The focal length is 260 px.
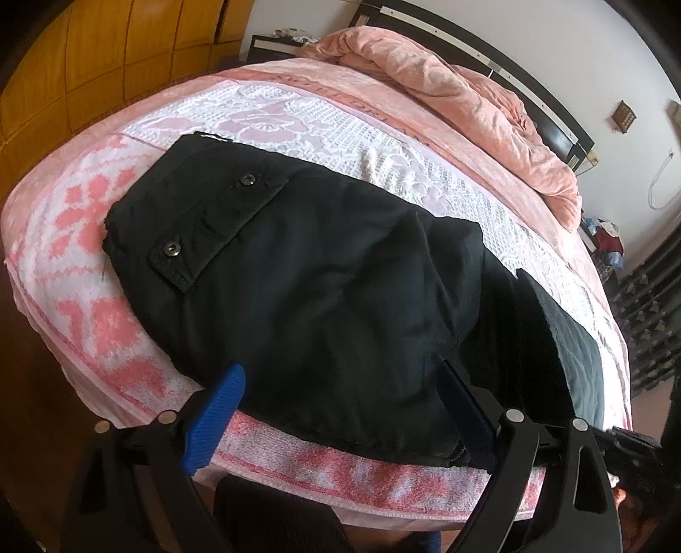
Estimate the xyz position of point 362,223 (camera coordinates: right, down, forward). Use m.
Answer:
(0.018, -0.054, 0.207)

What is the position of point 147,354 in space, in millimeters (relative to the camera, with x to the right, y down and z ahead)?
(-129, 43, 136)

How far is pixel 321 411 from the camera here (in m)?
0.137

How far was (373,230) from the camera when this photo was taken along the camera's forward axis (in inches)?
8.19

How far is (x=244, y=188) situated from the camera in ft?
0.595

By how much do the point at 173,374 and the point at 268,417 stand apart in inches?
2.73

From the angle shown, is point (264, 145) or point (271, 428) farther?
point (264, 145)

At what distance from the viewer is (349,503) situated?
13.3cm

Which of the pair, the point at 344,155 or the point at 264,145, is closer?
the point at 264,145

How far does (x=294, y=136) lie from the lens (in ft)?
1.041

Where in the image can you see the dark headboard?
(549, 111)

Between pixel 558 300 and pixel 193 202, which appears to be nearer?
pixel 193 202

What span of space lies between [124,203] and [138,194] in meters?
0.014

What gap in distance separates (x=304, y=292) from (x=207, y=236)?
7.5cm

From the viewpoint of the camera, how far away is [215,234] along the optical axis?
0.158 m

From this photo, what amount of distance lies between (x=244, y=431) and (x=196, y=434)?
91 millimetres

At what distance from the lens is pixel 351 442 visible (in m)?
0.137

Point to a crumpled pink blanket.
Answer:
(468,98)

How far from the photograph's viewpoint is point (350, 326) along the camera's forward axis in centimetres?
16.4
